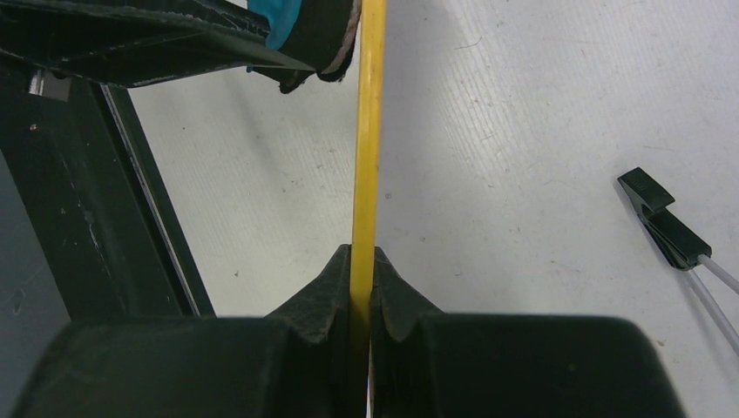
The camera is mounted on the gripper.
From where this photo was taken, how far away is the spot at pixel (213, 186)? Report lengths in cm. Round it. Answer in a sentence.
In camera coordinates, the spot at pixel (213, 186) has a depth of 34 cm.
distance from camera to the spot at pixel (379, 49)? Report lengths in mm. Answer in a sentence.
Looking through the camera, the spot at pixel (379, 49) is about 89 mm away.
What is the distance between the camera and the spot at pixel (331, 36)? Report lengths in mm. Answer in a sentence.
The spot at pixel (331, 36) is at a depth of 92 mm.
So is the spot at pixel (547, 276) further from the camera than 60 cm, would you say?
Nope
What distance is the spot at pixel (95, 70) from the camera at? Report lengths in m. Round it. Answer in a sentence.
The distance from the camera to the spot at pixel (95, 70) is 0.12 m.
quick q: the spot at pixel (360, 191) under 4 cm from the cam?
Nope
